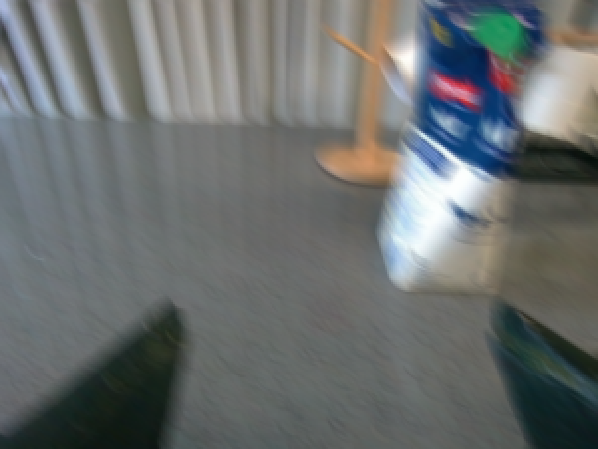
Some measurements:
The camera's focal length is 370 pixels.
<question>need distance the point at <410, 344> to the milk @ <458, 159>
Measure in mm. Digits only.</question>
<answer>124</answer>
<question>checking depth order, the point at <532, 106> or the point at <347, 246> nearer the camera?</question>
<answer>point at <347, 246></answer>
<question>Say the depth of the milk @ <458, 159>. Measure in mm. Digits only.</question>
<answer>238</answer>
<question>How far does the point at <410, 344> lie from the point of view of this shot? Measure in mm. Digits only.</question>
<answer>243</answer>
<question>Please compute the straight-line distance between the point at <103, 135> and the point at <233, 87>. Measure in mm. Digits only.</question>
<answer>245</answer>
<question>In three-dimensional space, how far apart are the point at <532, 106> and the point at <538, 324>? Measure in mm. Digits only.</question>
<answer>477</answer>
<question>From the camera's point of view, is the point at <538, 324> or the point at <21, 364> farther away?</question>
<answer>point at <21, 364></answer>
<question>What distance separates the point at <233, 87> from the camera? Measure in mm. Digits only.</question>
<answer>700</answer>
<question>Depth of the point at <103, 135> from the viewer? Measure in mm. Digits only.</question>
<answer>634</answer>
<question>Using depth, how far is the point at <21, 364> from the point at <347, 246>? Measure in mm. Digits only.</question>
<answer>253</answer>
